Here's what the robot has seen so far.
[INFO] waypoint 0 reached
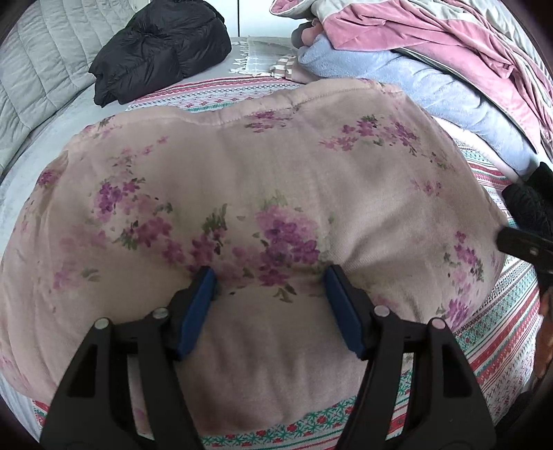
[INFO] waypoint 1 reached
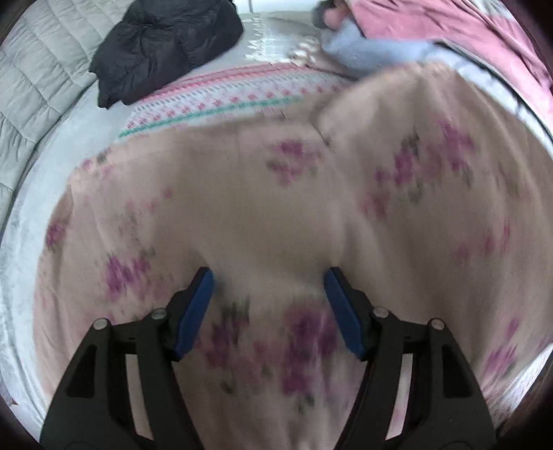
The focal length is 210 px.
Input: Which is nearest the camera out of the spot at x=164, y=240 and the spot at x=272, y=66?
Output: spot at x=164, y=240
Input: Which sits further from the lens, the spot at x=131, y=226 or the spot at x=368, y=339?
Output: spot at x=131, y=226
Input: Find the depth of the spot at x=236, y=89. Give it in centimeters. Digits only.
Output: 30.1
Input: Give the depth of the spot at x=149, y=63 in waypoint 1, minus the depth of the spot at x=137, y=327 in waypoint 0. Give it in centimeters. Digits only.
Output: 21.0
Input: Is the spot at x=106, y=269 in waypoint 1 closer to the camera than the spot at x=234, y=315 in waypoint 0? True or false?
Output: False
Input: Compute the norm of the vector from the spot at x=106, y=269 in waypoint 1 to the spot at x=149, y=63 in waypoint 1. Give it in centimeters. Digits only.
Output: 39.9
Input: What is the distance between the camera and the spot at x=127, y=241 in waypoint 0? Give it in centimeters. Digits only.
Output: 11.1
